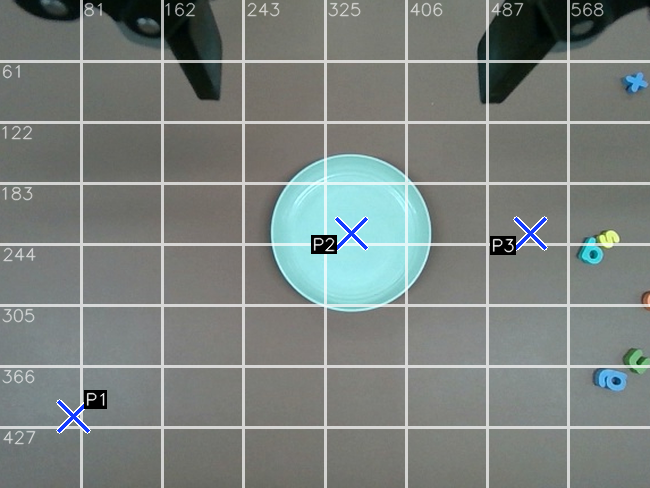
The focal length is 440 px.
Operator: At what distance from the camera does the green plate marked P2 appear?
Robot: 56.4 cm
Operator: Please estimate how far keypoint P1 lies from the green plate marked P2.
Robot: 41.2 cm
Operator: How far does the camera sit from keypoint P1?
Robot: 52.7 cm
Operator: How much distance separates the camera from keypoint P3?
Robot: 57.4 cm
